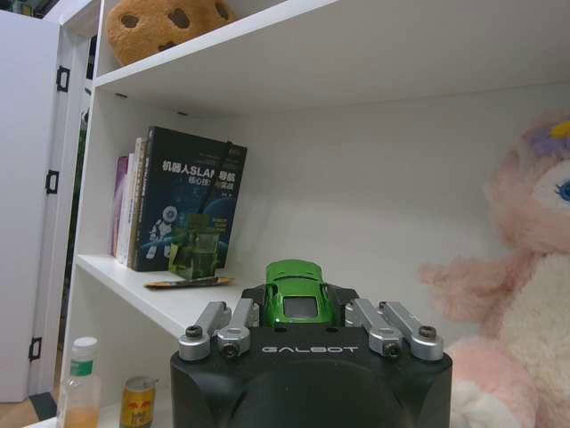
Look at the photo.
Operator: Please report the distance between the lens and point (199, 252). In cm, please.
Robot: 59.7
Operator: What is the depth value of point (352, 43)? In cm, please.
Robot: 34.4
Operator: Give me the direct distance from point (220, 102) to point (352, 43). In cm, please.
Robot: 35.1
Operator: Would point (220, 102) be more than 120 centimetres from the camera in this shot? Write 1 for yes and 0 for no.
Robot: 0
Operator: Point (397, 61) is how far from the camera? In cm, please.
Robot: 36.8
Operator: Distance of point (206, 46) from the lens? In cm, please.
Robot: 40.6
